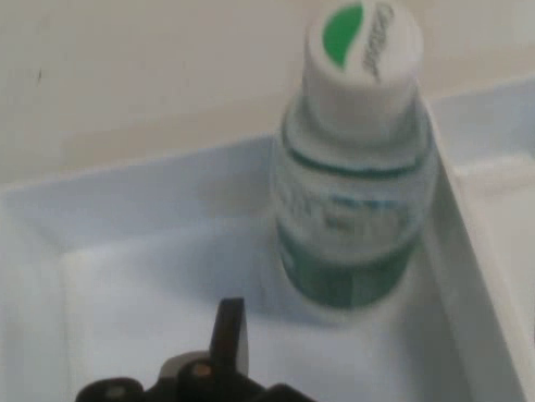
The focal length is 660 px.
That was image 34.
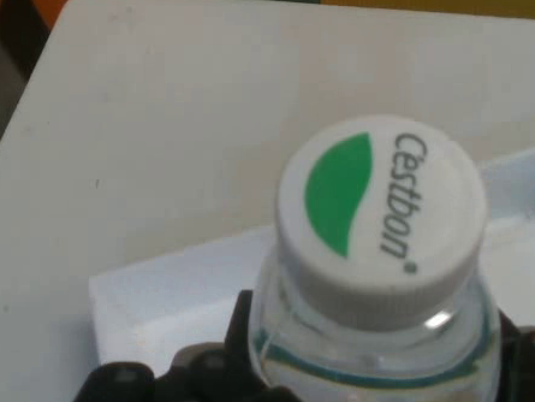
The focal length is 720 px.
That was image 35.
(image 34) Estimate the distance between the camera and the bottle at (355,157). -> About 23.2 centimeters
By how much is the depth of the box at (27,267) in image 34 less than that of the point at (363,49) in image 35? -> 25.3 centimeters
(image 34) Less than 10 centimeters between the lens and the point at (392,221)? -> No
